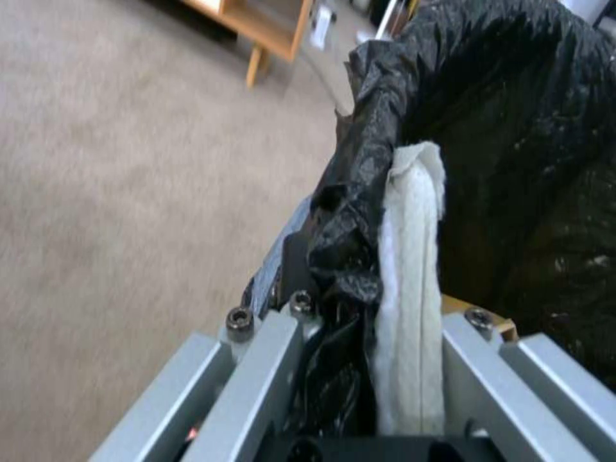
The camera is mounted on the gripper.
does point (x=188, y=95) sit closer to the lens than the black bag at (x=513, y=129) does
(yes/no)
no
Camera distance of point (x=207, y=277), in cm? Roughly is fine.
about 67 cm
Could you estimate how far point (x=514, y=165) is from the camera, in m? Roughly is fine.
about 0.19 m
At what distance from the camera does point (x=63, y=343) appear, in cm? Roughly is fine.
about 49 cm
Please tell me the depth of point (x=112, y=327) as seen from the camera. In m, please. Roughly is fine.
about 0.53 m
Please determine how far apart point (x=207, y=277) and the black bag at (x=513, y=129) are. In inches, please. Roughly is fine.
about 24 in
